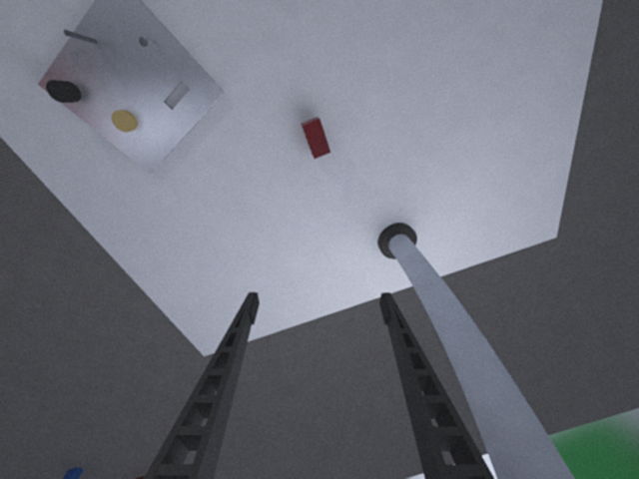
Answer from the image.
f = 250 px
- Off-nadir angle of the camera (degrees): 30
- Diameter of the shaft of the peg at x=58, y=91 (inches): 1.1
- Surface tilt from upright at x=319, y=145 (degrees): 90
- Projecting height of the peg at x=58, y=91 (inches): 1.0
